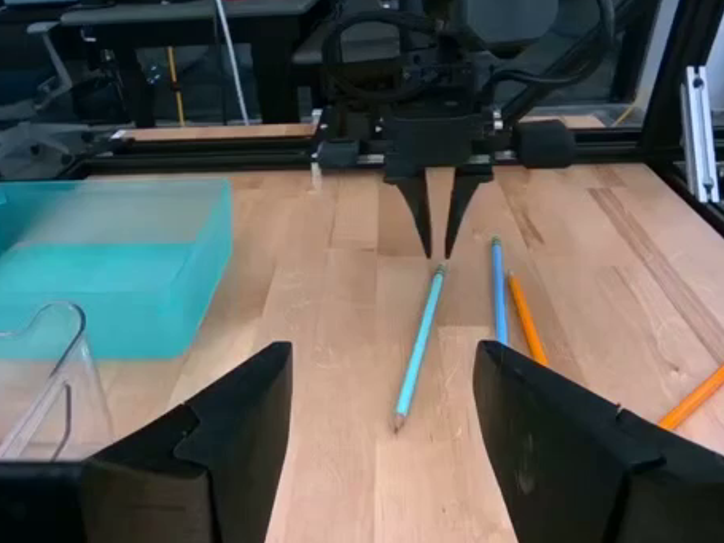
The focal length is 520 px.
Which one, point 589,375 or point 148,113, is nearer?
point 589,375

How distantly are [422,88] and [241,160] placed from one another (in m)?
0.358

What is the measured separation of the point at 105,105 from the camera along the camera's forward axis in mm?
3189

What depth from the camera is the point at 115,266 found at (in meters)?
0.474

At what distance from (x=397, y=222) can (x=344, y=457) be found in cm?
29.1

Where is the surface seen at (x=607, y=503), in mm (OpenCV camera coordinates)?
(30, 28, 63)

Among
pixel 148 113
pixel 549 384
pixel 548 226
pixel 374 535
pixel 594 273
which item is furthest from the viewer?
pixel 148 113

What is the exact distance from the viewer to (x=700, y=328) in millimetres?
395

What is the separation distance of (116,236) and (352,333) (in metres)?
0.274

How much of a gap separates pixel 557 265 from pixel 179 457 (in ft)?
1.492

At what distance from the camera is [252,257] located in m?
0.489

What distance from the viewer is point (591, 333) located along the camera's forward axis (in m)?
0.390

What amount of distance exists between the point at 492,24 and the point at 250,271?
0.284 m

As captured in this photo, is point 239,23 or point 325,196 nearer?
point 325,196

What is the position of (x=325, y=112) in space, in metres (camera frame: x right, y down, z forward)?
(-0.054, -0.229, 0.743)

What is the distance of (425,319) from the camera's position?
1.309ft

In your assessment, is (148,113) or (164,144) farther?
(148,113)

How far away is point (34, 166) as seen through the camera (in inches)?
111.59

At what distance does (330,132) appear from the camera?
67.4 centimetres

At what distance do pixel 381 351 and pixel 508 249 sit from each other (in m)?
0.185

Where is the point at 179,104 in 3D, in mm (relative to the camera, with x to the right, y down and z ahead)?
(-817, -744, 2261)

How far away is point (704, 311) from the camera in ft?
1.348

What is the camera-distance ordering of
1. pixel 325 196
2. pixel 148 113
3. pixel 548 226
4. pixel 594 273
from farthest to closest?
pixel 148 113 > pixel 325 196 > pixel 548 226 > pixel 594 273
